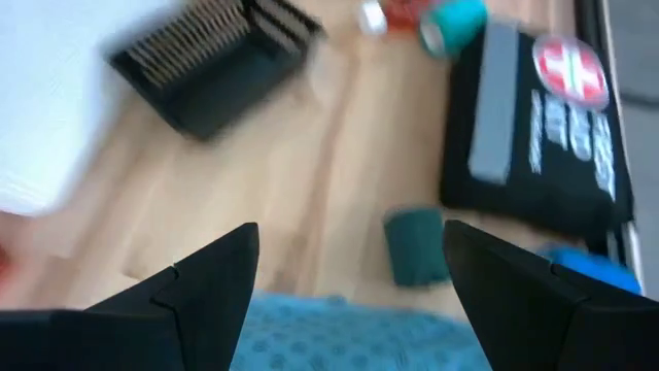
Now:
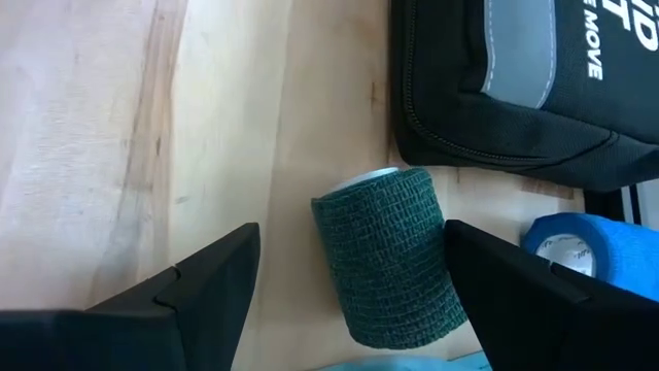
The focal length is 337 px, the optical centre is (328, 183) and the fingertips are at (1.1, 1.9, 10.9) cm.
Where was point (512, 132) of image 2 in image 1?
[491, 192]
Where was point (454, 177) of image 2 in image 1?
[479, 219]
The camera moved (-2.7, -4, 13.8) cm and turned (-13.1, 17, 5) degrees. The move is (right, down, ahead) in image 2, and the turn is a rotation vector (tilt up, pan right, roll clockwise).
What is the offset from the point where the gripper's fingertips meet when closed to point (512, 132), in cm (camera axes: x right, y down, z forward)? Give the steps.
In image 1: (491, 192)
Lens distortion: small
Without the rotation = (491, 192) rotated by (13.1, -17, -5) degrees = (379, 107)
Parallax in x = 379 - 512 = -133 px
Pixels from centre = 379 - 328 = 51 px
Depth = (focal length · move right - pixels from centre · move ahead) / parallax = (337 · (-2.7) - 51 · 13.8) / (-133) = (-909.9 - 703.8) / (-133) = -1613.7 / (-133) = 12.1 cm
Right of the camera = (x - centre x) · depth / focal length = (512 - 328) · 12.1 / 337 = 6.6 cm
Down from the camera = (y - centre y) · depth / focal length = (132 - 183) · 12.1 / 337 = -1.8 cm
From the fingertips = (right, down, depth) - fingertips = (6.6, -1.8, 12.1) - (1.1, 1.9, 10.9) = (5.5, -3.7, 1.2) cm
Between the fingers? no
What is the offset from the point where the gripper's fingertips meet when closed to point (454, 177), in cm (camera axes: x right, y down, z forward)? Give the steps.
In image 1: (479, 219)
Lens distortion: small
Without the rotation = (479, 219) rotated by (13.1, -17, -5) degrees = (369, 133)
Parallax in x = 369 - 454 = -85 px
Pixels from centre = 369 - 328 = 41 px
Depth = (focal length · move right - pixels from centre · move ahead) / parallax = (337 · (-2.7) - 41 · 13.8) / (-85) = (-909.9 - 565.8) / (-85) = -1475.7 / (-85) = 17.4 cm
Right of the camera = (x - centre x) · depth / focal length = (454 - 328) · 17.4 / 337 = 6.5 cm
Down from the camera = (y - centre y) · depth / focal length = (177 - 183) · 17.4 / 337 = -0.3 cm
From the fingertips = (right, down, depth) - fingertips = (6.5, -0.3, 17.4) - (1.1, 1.9, 10.9) = (5.4, -2.2, 6.5) cm
Between the fingers? no
